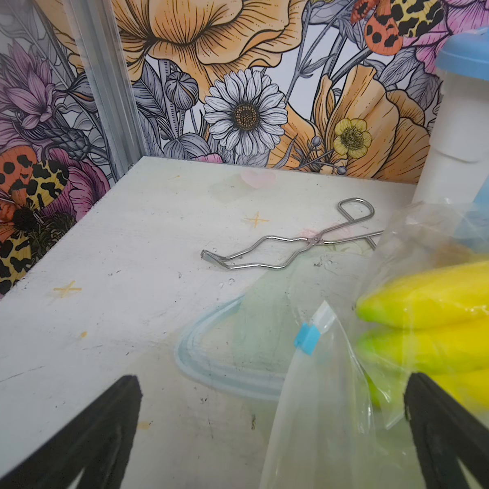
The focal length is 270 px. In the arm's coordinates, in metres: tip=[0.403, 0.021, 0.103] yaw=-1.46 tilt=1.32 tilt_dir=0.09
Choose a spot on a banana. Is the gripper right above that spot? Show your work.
Banana: pixel (454, 294)
Where the gripper would land: (267, 463)
Offset right in the picture ~ 0.112 m
Offset up in the picture ~ 0.066 m
Picture right, in the arm's axes = (cos(yaw), sin(yaw)) = (cos(-1.46), sin(-1.46)) = (0.111, -0.994)
Picture up, in the arm's axes = (-sin(yaw), cos(yaw)) = (0.994, 0.111)
Move = offset right * picture right + offset up * picture up = 0.112 * (0.111, -0.994) + 0.066 * (0.994, 0.111) = (0.078, -0.104) m
Goal = tip + move = (0.403, 0.021) + (0.078, -0.104) = (0.481, -0.083) m
Length of the move = sqrt(0.078**2 + (-0.104)**2) = 0.130 m
Lined up (within 0.02 m)? 0.130 >= 0.02, so no
